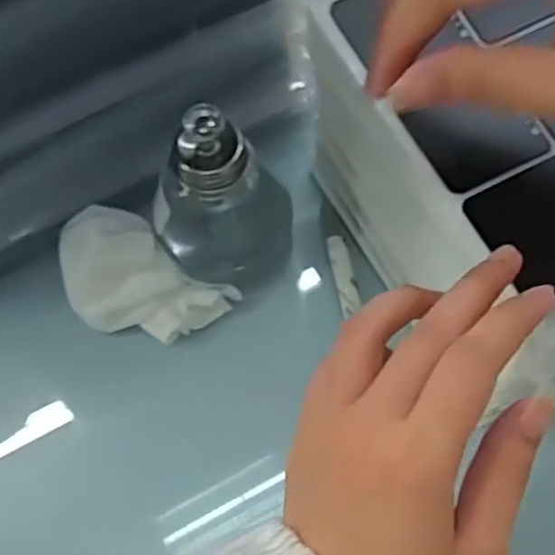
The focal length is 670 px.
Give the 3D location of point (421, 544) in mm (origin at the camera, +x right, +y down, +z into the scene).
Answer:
(46, 86, 204)

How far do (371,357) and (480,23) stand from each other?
181mm

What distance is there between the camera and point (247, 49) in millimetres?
413

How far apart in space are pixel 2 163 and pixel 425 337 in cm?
25.8

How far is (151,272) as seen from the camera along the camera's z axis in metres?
0.394

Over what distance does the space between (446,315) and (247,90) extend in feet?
0.801

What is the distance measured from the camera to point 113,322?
39.7cm

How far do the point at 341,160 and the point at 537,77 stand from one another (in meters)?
0.172

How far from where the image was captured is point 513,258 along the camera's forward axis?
257 mm

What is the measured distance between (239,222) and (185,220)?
3.4 cm

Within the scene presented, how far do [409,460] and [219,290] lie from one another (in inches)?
8.59

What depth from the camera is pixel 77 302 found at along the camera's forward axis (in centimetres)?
39.1

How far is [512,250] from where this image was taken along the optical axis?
25.9cm

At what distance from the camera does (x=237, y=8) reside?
0.383 meters

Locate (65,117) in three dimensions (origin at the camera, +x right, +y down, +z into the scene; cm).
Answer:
(-11.3, -8.1, 37.8)

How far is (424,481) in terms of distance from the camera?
0.675 feet

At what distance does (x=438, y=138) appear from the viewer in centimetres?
36.9

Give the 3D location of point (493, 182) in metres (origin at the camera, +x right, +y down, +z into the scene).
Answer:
(0.092, -0.038, 0.305)
